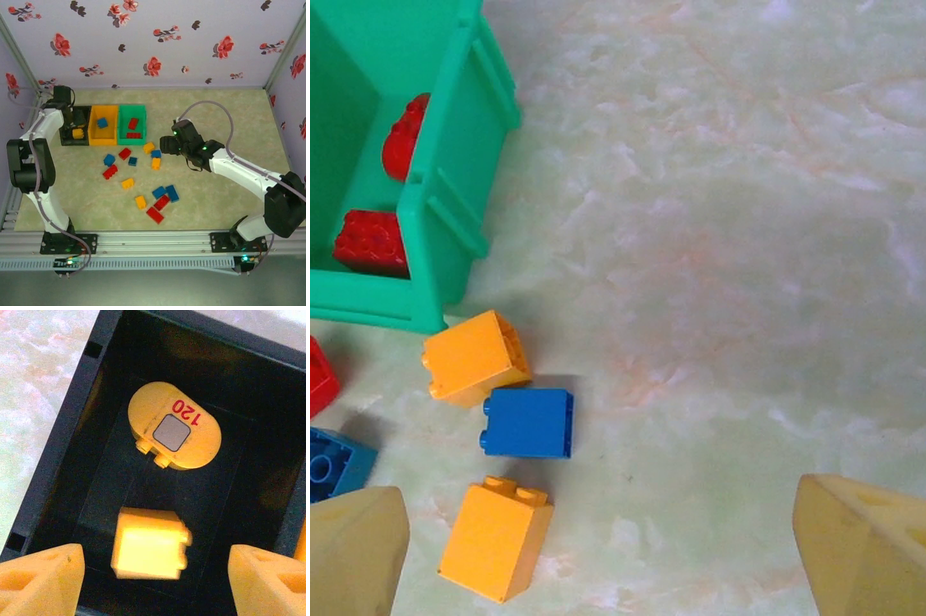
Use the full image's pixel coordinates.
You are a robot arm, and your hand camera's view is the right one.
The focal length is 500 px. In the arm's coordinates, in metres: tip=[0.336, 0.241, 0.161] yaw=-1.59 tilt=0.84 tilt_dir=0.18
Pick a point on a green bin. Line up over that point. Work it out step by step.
Green bin: pixel (454, 192)
Where the gripper would land: (668, 506)
Error right in the image ≈ -0.086 m
Error up in the image ≈ 0.140 m
Image right, in the arm's axes = (cos(yaw), sin(yaw)) = (cos(-1.59), sin(-1.59)) = (-0.019, -1.000)
Image up, in the arm's axes = (-sin(yaw), cos(yaw)) = (1.000, -0.019)
Move = error right × image right + error up × image up = -0.086 × (-0.019, -1.000) + 0.140 × (1.000, -0.019) = (0.142, 0.083) m
New position = tip + move = (0.336, 0.241) + (0.142, 0.083) = (0.478, 0.324) m
Distance to move = √(0.142² + 0.083²) = 0.164 m
Lined up already (within 0.02 m)? 0.164 ≥ 0.02, so no
